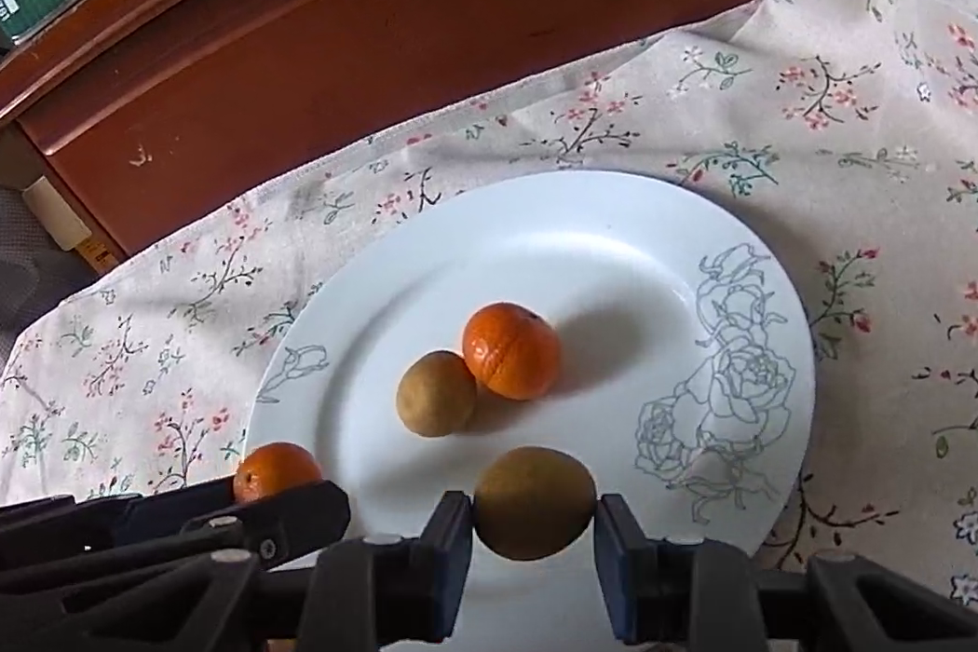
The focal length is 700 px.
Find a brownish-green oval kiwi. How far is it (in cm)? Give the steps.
Position in the image: (533, 501)
Edge pixels: (535, 447), (535, 560)
Size in the image = 560 − 447 = 113 px
Physical size ≈ 2.3 cm
Distance from the camera = focal length × physical size ÷ size in the image = 700 × 2.3 ÷ 113 = 14.2 cm
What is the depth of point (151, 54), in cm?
29.3
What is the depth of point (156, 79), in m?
0.305
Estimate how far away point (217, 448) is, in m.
0.274
